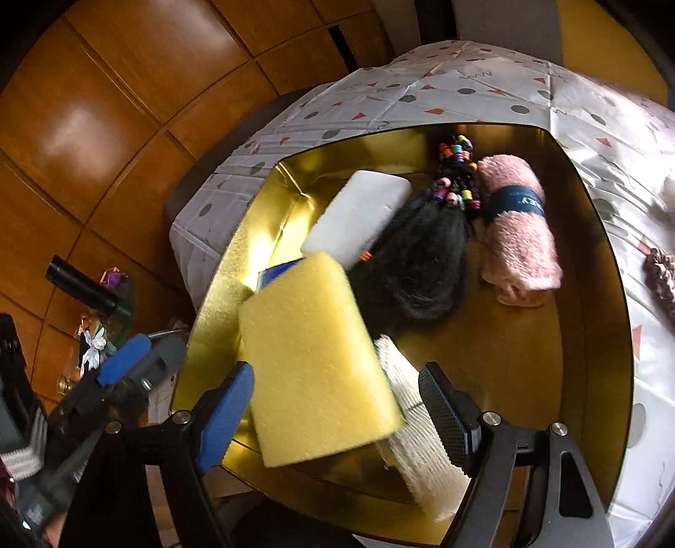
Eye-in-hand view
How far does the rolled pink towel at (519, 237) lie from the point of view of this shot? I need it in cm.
11.9 cm from the camera.
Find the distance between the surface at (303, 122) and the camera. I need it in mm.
It's about 414 mm away.
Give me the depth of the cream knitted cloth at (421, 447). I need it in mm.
Approximately 103 mm.
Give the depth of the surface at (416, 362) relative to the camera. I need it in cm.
Estimated at 15.4 cm.
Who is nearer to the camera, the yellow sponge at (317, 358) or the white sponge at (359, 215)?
Looks like the yellow sponge.
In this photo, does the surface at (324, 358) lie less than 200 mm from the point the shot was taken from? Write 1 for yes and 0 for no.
1
